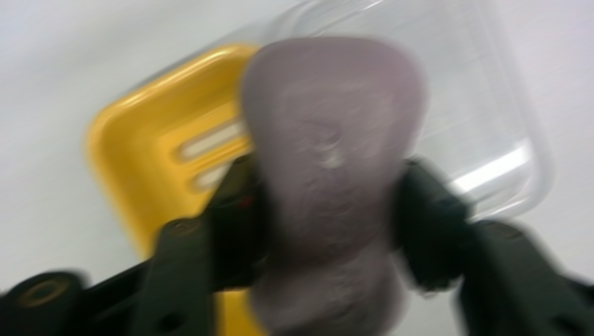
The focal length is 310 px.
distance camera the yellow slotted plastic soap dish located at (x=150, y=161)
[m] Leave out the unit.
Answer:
0.151
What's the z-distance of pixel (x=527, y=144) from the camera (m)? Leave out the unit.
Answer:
0.156
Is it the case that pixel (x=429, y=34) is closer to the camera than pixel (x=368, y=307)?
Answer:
No.
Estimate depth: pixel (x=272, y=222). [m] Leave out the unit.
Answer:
0.078
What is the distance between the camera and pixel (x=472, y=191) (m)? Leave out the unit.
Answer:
0.161
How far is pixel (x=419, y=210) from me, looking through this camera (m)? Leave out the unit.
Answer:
0.074
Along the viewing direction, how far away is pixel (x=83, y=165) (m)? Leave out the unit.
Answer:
0.167
